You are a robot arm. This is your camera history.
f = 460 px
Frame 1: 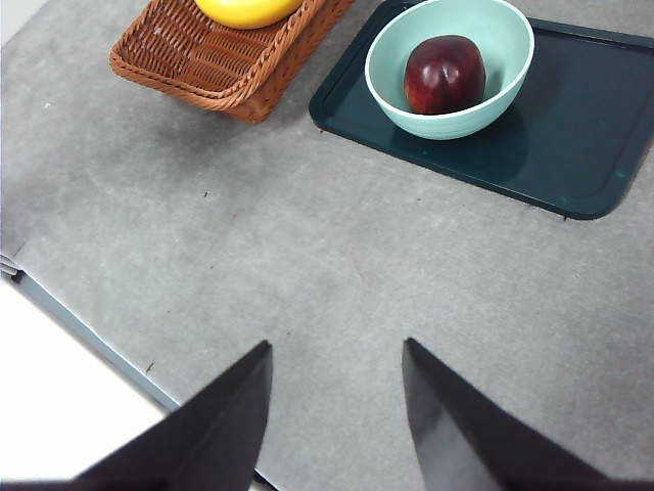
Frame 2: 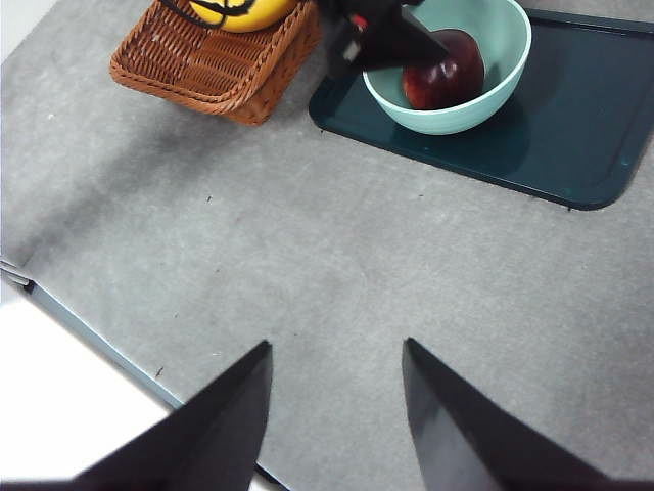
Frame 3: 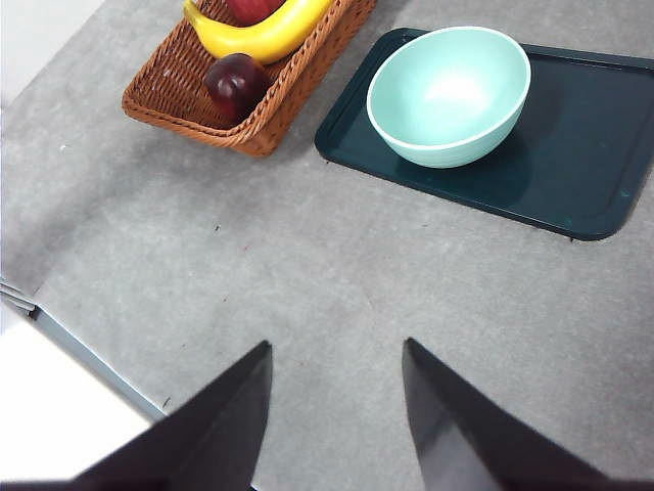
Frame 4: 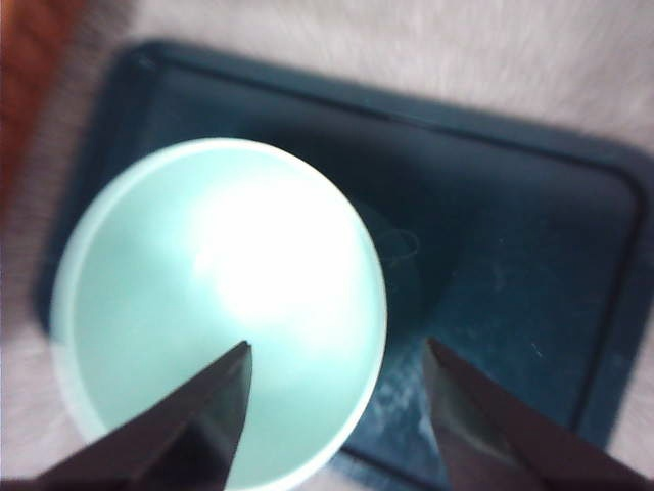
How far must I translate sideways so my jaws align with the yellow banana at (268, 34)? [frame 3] 68 millimetres to the left.
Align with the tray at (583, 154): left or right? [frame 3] Right.
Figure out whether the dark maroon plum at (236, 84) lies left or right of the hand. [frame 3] Left.
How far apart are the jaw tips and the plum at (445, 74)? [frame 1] About 268 millimetres.
